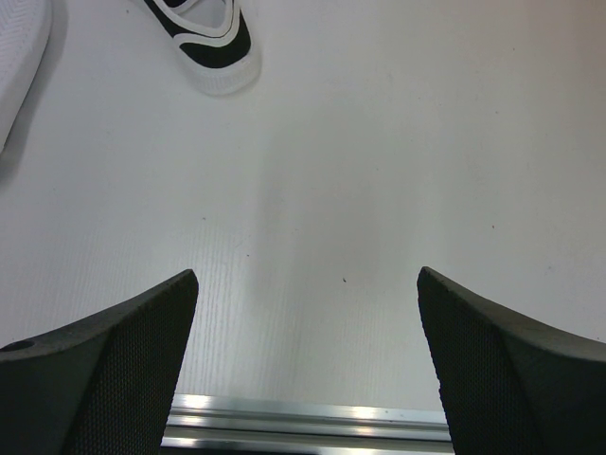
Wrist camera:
depth of the surface at (25,77)
No need to be exact.
=> 35 centimeters
For this image, is the surface at (95,149) less than 20 centimeters away from the camera? True or false?
=> false
From where the camera is, is the surface at (382,278) the more distant one compared to the surface at (487,431)? True or false?
=> true
Say the depth of the surface at (117,346). No need to be exact.
=> 9 centimeters
Work out how far the surface at (557,418) is from the camera's viewpoint. No need to be exact.
=> 6 centimeters
depth from camera for the surface at (265,373)
No need to be exact.
=> 38 centimeters
How far from the surface at (25,77) is the surface at (487,431)? No need to be exact.
=> 45 centimeters
What is the Euclidean distance between the surface at (117,346) and the surface at (265,373)? No need to be exact.
=> 31 centimeters
